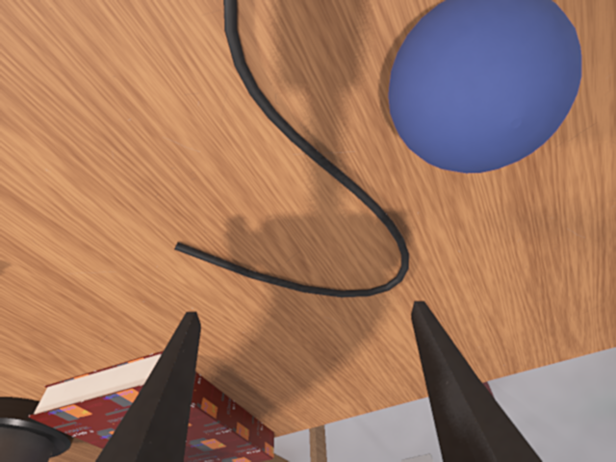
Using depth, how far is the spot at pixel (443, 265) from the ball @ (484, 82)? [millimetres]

About 141 millimetres.

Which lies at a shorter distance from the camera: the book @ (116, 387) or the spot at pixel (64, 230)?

That's the spot at pixel (64, 230).

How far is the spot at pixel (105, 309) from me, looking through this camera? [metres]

Maybe 0.23 metres.

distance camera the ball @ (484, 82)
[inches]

Roughly 4 inches.

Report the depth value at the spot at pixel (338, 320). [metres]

0.25 metres or so.

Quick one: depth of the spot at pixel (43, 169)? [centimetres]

Estimated at 17 centimetres.

